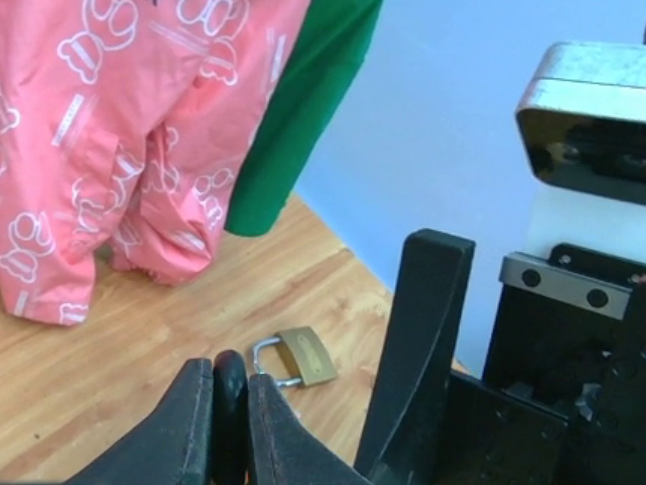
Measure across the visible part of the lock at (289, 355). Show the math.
Real span ≈ 6.4 cm
Endpoints: (279, 332), (303, 387)
Span in the image = √((303 − 279)² + (387 − 332)²) = 60 px
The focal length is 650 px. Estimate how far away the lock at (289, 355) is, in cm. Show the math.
Depth = focal length × real span ÷ span in the image = 650 × 6.4 ÷ 60 = 69.3 cm
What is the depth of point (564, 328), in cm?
20.7
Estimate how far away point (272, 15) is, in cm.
41.4
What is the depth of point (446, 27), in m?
0.773
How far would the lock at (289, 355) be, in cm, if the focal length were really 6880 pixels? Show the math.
Depth = focal length × real span ÷ span in the image = 6880 × 6.4 ÷ 60 = 733.9 cm
